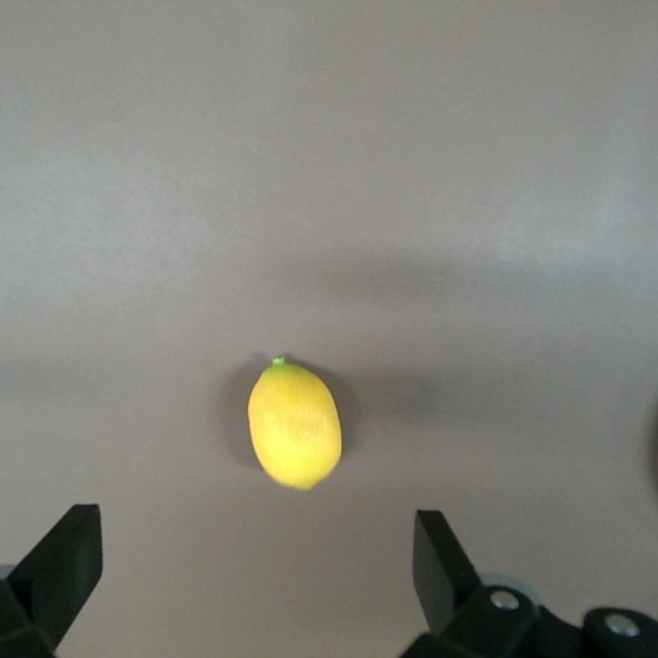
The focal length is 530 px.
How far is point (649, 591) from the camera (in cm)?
44.9
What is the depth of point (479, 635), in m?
0.093
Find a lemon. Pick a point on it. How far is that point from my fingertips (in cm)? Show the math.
Where the fingertips would meet: pixel (258, 535), depth ≈ 16.4 cm
Lemon: pixel (292, 410), depth ≈ 35.5 cm
Forward = object depth - fingertip depth = 35.5 - 16.4 = 19.1 cm
Right of the fingertips ≈ 1.1 cm
Down from the fingertips ≈ -1.2 cm
Straight-line distance = sqrt(forward^2 + right^2 + down^2) = sqrt(19.1^2 + 1.1^2 + (-1.2)^2) = 19.2 cm
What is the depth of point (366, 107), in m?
0.380
